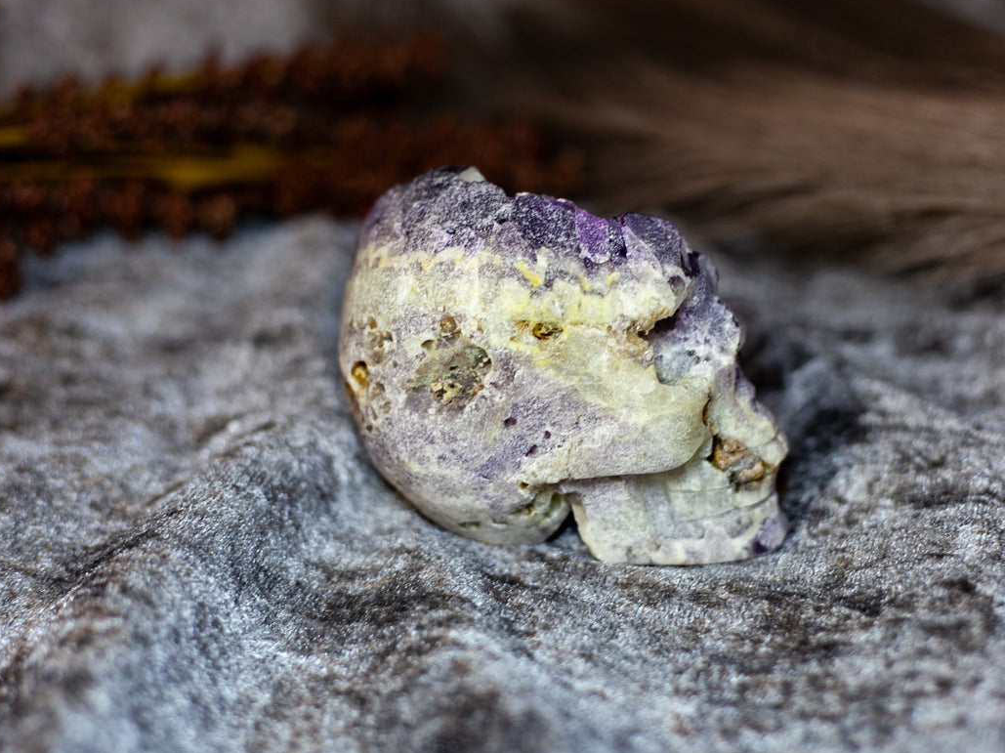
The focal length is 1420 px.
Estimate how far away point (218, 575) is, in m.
0.166
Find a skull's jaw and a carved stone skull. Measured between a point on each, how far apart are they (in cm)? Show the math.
Skull's jaw: pixel (678, 517), depth ≈ 17.6 cm
Carved stone skull: pixel (556, 376), depth ≈ 16.6 cm
Difference across the image ≈ 2.3 cm
Depth difference = 17.6 - 16.6 = 1.0 cm
Distance = sqrt(difference across the image^2 + depth difference^2) = sqrt(2.3^2 + 1.0^2) = 2.5 cm
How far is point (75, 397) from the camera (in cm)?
20.7
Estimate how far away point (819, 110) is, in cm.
23.3
